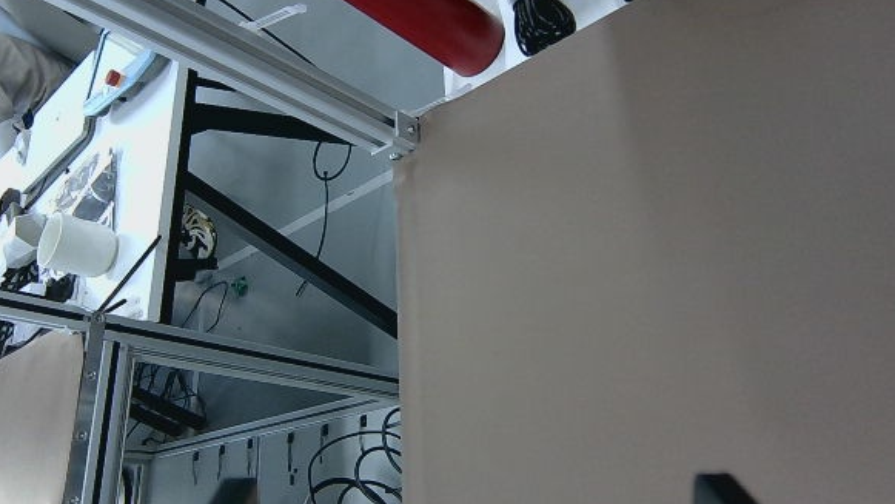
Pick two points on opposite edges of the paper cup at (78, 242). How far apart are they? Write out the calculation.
True span ≈ 8.0 cm
Edge pixels: (71, 274), (83, 221)
Span in pixels = sqrt((83 - 71)^2 + (274 - 221)^2) = 54 px
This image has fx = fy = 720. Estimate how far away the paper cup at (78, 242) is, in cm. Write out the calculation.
Distance = focal length * true span / span in pixels = 720 * 8.0 / 54 = 106.7 cm
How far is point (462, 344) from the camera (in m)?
0.52
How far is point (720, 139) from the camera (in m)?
0.42
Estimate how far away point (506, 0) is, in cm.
68.9
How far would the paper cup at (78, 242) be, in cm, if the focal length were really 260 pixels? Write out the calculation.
Distance = focal length * true span / span in pixels = 260 * 8.0 / 54 = 38.5 cm
